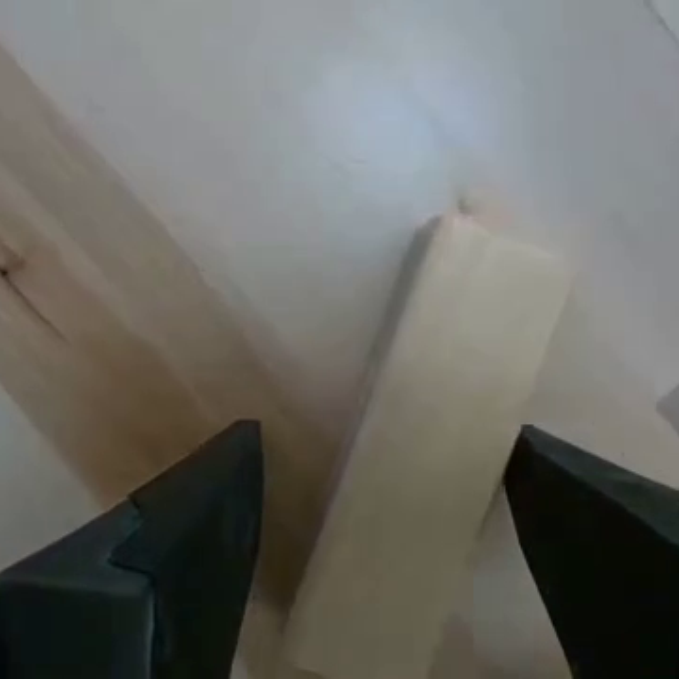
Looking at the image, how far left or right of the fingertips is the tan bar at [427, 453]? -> right by 0.5 cm
